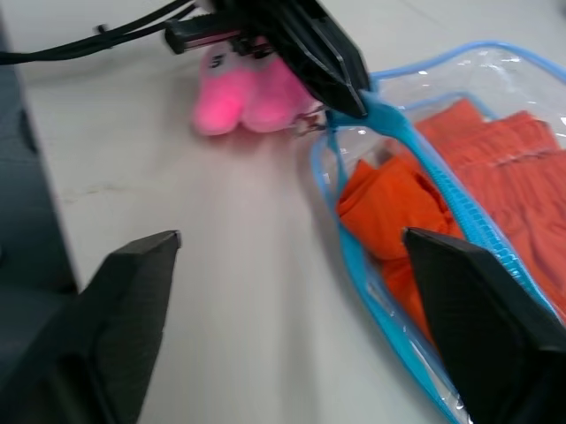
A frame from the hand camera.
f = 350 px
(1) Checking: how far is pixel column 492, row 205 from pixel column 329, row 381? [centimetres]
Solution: Around 14.3 cm.
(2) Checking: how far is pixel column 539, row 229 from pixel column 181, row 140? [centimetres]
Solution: Around 23.4 cm.
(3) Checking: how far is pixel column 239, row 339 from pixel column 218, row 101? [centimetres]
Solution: Around 13.8 cm.
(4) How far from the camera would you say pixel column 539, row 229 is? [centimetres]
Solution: Around 20.4 cm.
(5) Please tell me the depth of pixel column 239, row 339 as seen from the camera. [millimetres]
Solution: Around 179 mm.
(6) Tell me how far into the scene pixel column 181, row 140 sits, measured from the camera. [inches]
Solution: Around 9.7 in.
